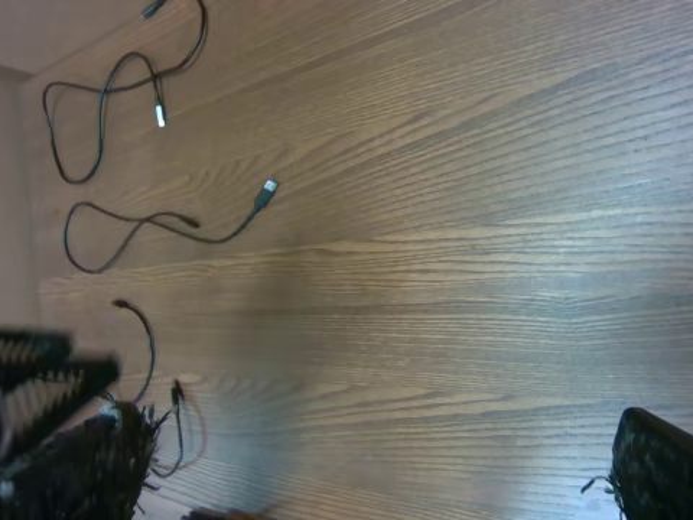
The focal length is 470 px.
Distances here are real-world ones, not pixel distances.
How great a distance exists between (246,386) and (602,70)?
0.543 m

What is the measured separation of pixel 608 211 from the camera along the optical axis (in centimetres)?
37.3

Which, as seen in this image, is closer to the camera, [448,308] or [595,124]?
[595,124]

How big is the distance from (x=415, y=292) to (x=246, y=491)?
38.4cm

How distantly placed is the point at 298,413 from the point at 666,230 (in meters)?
0.444

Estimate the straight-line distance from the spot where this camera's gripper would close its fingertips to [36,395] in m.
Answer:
0.232

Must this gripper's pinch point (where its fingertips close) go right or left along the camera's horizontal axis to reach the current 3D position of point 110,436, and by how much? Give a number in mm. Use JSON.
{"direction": "left", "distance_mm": 49}

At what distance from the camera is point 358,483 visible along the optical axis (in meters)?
0.536

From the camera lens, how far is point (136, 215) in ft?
2.473

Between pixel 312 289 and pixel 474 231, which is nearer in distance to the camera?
pixel 474 231

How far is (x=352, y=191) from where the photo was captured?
52.0cm

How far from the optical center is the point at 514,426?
429mm

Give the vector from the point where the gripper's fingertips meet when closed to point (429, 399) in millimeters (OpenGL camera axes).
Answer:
(78, -110, -384)

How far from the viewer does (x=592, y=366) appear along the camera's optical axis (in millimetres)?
386

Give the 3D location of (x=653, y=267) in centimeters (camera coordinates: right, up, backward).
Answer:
(24.8, -0.6, -35.5)

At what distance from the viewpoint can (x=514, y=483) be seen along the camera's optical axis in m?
0.432

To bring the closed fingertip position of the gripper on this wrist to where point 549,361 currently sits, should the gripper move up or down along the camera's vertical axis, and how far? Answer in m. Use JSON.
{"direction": "down", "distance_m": 0.057}

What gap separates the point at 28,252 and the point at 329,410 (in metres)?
0.727

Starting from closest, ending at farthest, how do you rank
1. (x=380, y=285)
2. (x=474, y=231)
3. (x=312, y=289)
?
1. (x=474, y=231)
2. (x=380, y=285)
3. (x=312, y=289)

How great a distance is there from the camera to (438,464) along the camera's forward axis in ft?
1.566

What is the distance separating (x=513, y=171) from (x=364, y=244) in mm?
177

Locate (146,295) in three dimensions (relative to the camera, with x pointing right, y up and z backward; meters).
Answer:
(-0.305, -0.055, -0.750)

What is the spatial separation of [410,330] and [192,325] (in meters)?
0.351

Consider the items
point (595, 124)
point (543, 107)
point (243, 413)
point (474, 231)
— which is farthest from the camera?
point (243, 413)

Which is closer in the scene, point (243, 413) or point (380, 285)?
point (380, 285)

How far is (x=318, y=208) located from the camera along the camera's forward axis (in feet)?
1.799

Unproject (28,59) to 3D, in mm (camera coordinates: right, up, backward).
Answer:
(-553, 350, -865)
